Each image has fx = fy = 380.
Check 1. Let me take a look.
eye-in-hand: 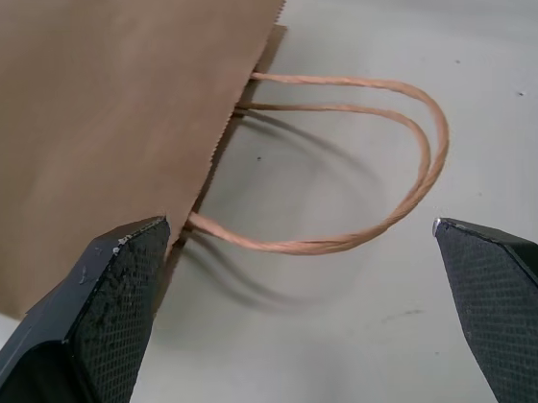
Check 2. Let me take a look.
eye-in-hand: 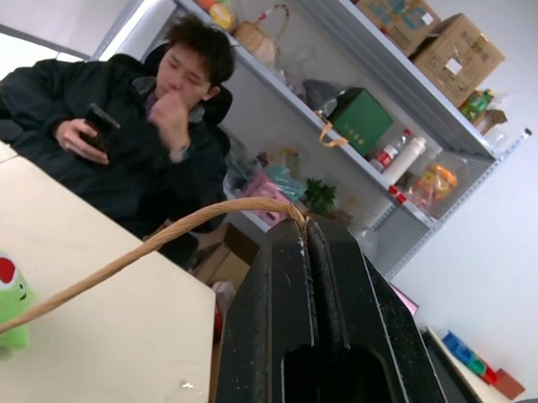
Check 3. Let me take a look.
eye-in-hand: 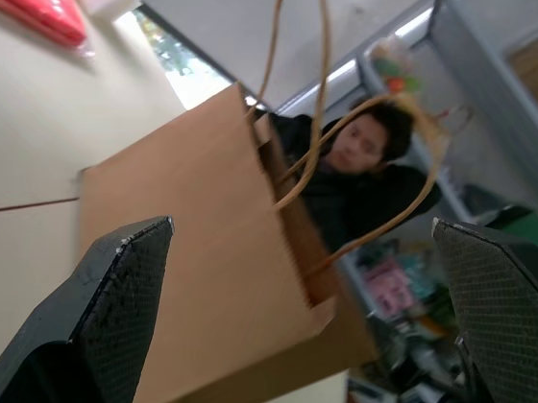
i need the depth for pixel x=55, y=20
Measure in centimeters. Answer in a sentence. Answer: The distance from the camera to pixel x=55, y=20 comes out to 39.8 cm.
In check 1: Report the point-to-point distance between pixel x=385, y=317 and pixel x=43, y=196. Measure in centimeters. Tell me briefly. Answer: Straight-line distance, pixel x=385, y=317 to pixel x=43, y=196: 13.5 cm.
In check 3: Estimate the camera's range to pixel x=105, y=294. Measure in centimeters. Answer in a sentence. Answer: From the lens, pixel x=105, y=294 is about 6.3 cm away.
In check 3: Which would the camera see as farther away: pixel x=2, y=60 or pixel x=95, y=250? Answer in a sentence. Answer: Between pixel x=2, y=60 and pixel x=95, y=250, the object deeper in the scene is pixel x=2, y=60.
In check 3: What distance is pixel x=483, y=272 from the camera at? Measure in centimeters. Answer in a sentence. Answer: From where the picture was taken, pixel x=483, y=272 is about 7.9 cm away.
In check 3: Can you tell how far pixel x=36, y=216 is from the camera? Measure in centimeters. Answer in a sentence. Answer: The distance from the camera to pixel x=36, y=216 is 27.0 cm.
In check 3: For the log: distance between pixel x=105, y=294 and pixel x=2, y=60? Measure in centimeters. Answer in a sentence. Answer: The estimated distance from pixel x=2, y=60 to pixel x=105, y=294 is 36.7 cm.
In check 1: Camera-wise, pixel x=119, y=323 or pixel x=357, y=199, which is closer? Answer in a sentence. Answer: For pixel x=119, y=323 versus pixel x=357, y=199, closer to the camera is pixel x=119, y=323.
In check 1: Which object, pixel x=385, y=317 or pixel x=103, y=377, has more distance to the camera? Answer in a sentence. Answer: Out of pixel x=385, y=317 and pixel x=103, y=377, the one further from the camera is pixel x=385, y=317.
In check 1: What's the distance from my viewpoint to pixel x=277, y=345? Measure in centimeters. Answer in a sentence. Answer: In camera coordinates, pixel x=277, y=345 has a depth of 14.8 cm.
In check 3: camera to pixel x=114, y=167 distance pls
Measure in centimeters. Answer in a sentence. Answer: The distance from the camera to pixel x=114, y=167 is 31.6 cm.
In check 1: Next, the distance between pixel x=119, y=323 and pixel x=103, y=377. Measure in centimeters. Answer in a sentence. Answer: The distance separating pixel x=119, y=323 and pixel x=103, y=377 is roughly 1.0 cm.
